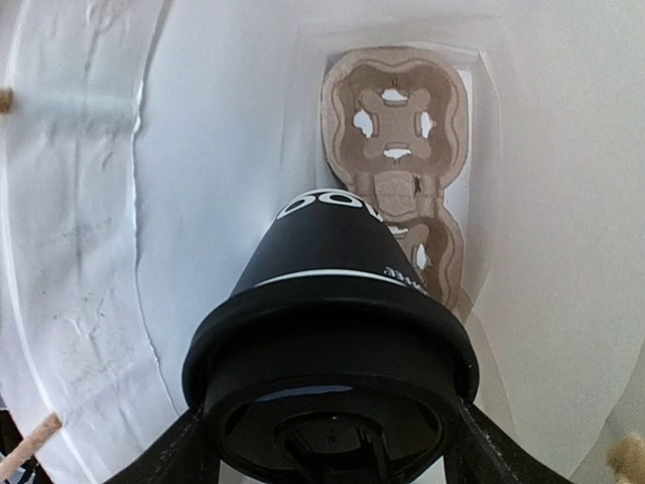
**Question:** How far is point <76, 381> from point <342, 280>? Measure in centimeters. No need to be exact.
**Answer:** 30 cm

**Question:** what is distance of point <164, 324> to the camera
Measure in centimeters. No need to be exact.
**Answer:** 25 cm

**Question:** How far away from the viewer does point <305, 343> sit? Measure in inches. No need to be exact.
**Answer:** 3 in

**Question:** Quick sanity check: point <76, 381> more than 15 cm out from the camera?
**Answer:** Yes

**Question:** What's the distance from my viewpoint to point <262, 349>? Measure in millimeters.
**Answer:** 71 mm

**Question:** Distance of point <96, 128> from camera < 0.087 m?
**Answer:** No

